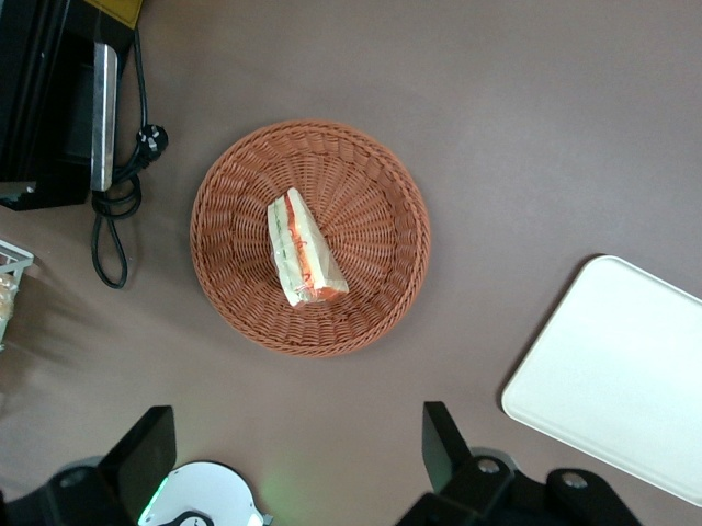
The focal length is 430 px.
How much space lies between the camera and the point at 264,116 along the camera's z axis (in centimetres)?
54.1

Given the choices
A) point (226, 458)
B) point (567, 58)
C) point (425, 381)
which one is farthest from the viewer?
point (226, 458)

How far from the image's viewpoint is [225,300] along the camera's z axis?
549 mm

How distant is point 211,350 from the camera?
2.032 feet

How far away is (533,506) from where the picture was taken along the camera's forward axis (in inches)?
3.86

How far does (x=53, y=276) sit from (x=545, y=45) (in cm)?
72.4

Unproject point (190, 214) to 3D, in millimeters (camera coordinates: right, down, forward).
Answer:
(-222, -74, 574)

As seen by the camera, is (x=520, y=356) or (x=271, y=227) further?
(x=520, y=356)

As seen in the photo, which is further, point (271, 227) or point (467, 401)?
point (467, 401)

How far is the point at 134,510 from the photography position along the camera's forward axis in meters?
0.116

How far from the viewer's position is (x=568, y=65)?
511 mm

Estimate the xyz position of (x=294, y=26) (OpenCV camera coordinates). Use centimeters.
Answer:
(-7.3, -29.5, 51.6)

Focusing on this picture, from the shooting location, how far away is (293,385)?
0.625 meters

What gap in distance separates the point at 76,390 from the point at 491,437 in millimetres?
632

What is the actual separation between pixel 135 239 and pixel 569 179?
1.918ft

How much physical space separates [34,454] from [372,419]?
0.541 metres

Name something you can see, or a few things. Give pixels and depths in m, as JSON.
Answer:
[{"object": "basket", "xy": [373, 176], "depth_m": 0.530}]

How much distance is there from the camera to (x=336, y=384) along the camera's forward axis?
622mm
